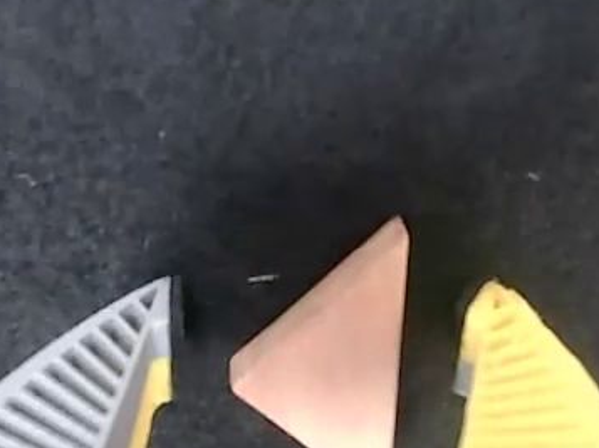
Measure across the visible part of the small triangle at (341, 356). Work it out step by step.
Real size ≈ 2.6 cm
Opposite edges: (240, 349), (399, 361)
Size in the image = √((399 - 240)² + (361 - 349)²) = 159 px
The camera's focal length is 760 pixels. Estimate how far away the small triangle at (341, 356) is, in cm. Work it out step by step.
Depth = focal length × real size / size in the image = 760 × 2.6 / 159 = 12.4 cm
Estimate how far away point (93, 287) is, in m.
0.12
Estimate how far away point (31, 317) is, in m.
0.12
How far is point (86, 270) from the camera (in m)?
0.12
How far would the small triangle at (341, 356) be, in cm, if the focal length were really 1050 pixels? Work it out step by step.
Depth = focal length × real size / size in the image = 1050 × 2.6 / 159 = 17.2 cm
